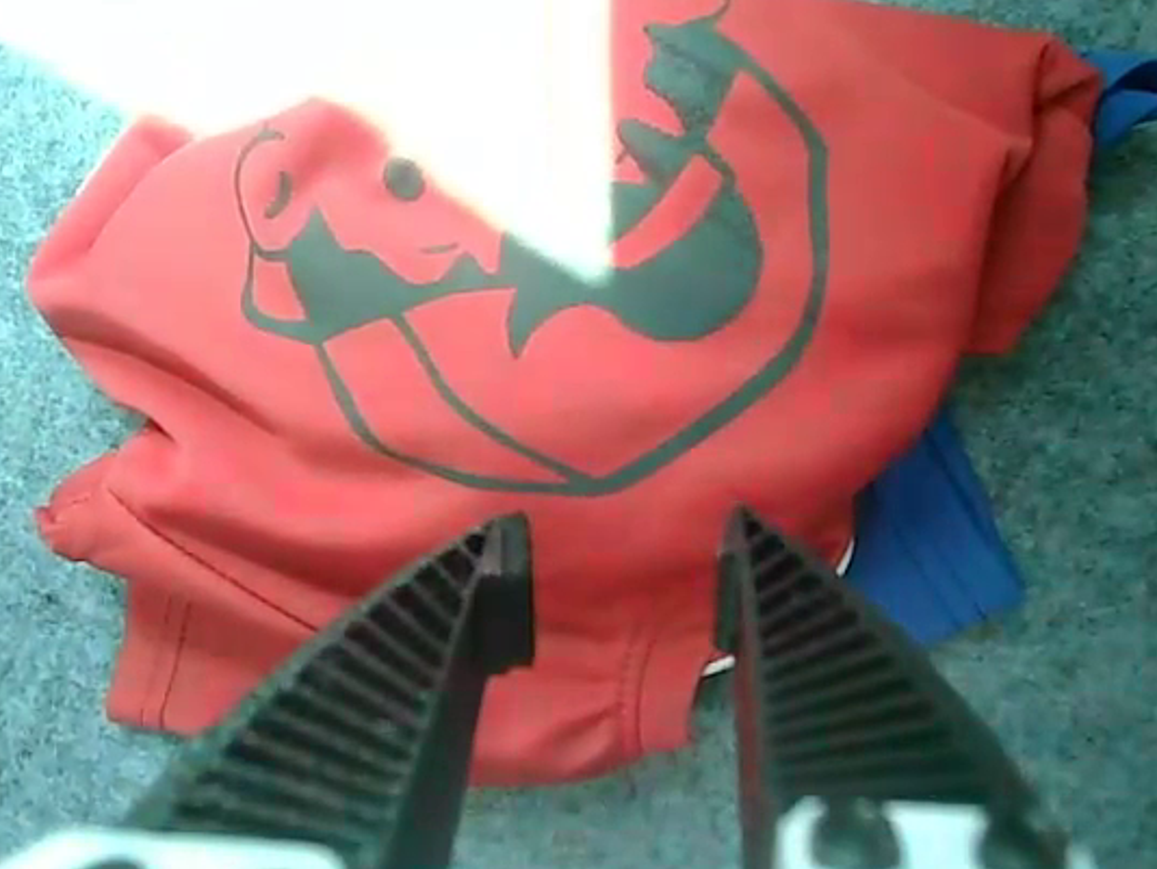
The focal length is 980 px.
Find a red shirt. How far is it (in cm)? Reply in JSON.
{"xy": [542, 336], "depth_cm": 20.7}
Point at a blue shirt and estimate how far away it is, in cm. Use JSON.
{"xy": [943, 553], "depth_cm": 23.8}
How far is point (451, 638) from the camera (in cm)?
10.8
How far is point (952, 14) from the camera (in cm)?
24.4
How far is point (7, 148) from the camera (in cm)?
28.5
